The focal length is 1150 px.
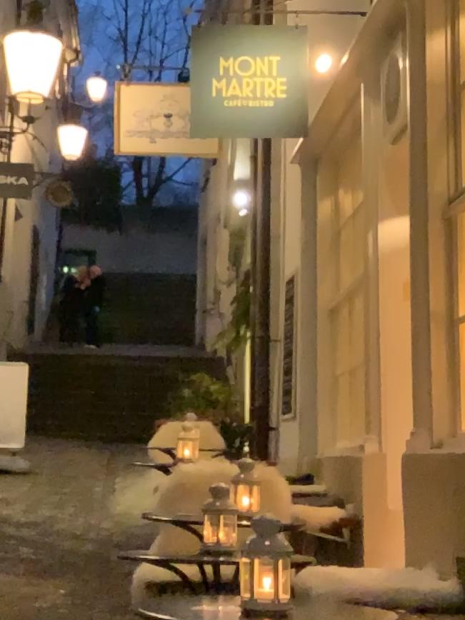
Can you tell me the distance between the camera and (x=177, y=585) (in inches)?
178

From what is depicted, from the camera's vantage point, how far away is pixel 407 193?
4.95m

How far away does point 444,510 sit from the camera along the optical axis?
13.4 feet

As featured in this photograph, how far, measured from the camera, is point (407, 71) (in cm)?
497

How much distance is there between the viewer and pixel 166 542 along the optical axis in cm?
471
